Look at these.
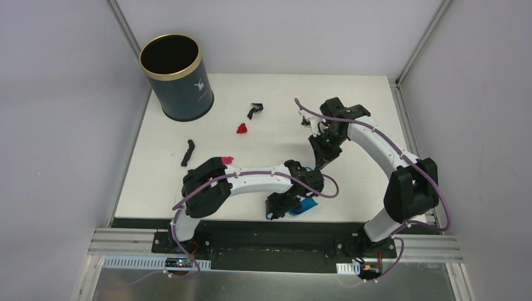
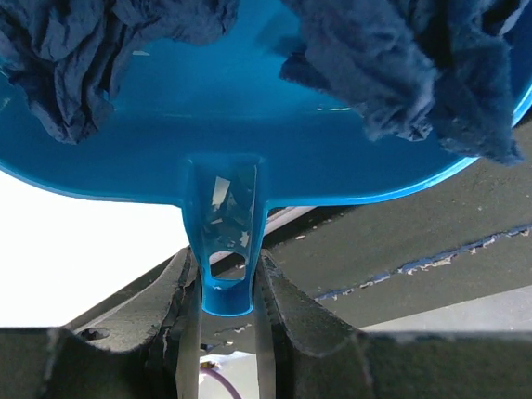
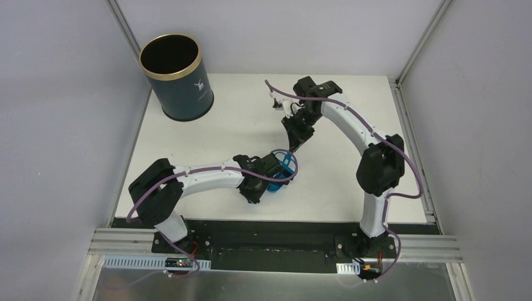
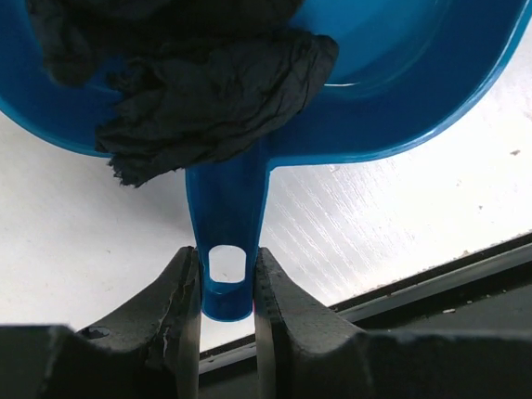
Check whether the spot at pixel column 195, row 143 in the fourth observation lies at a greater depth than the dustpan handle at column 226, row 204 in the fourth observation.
no

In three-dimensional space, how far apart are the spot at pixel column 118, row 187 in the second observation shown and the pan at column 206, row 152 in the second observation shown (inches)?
~1.0 in

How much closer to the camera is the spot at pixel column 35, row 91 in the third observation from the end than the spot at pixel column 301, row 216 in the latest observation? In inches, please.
2.9 in

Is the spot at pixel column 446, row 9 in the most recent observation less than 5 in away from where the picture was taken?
yes

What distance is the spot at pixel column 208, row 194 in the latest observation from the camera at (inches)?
~4.3 in

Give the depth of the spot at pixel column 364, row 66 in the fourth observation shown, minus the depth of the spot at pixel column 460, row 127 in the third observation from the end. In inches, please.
1.3 in

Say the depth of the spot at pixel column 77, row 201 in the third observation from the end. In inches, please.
~6.3 in

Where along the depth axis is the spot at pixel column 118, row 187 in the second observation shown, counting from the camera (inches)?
~3.9 in

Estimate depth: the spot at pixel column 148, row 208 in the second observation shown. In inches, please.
~6.4 in

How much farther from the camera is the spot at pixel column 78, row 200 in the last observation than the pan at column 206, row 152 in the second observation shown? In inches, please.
1.6 in

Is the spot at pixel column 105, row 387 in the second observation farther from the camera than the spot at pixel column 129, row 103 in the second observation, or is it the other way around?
the spot at pixel column 129, row 103 in the second observation

